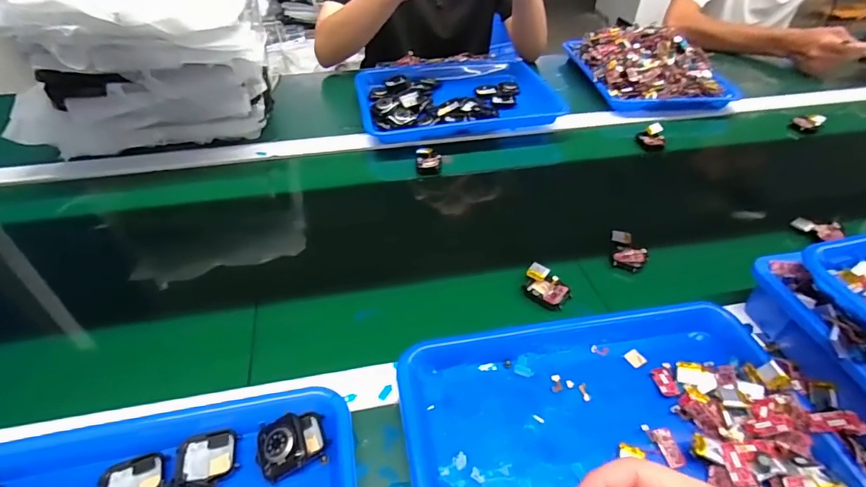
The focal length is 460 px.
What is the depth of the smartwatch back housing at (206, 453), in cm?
36.6
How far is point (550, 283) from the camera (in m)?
0.50
